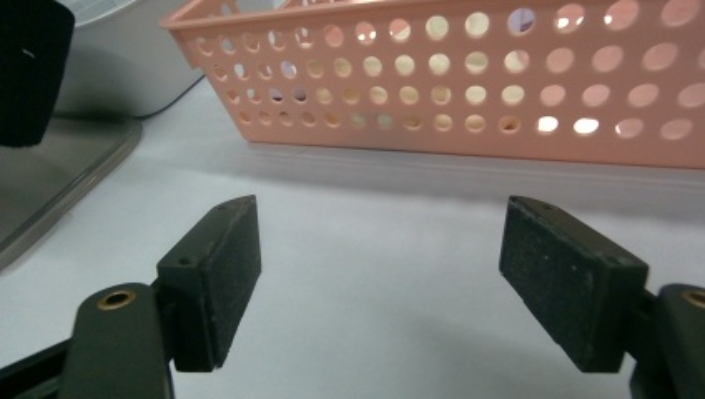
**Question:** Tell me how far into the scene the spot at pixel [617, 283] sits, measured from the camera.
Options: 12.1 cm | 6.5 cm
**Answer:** 6.5 cm

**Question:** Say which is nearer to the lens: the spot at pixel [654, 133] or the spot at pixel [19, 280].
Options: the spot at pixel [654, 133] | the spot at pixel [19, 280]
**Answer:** the spot at pixel [654, 133]

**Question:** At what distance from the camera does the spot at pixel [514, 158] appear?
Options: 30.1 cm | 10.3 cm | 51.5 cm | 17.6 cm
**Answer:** 17.6 cm

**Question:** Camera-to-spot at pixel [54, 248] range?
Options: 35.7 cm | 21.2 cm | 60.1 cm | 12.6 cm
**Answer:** 21.2 cm

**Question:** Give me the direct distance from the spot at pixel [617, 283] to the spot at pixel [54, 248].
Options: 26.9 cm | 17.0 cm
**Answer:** 26.9 cm

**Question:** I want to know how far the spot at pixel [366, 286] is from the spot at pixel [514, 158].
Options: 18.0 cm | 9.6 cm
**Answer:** 9.6 cm

